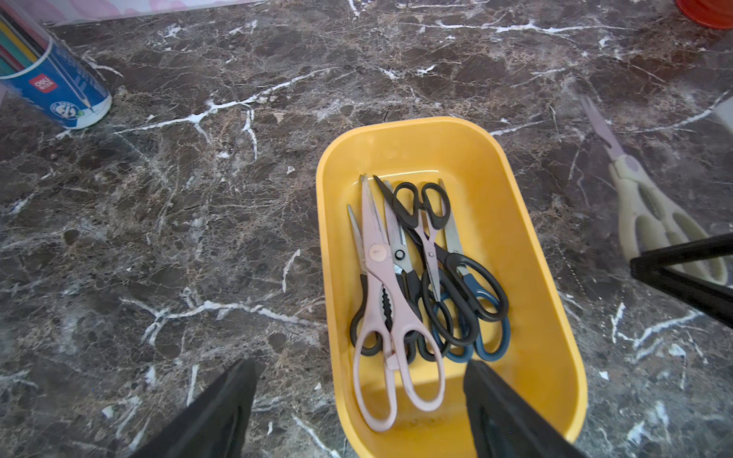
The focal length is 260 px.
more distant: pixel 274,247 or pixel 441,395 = pixel 274,247
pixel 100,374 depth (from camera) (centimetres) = 22.8
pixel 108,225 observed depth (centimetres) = 27.4
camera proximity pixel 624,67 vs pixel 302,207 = pixel 302,207
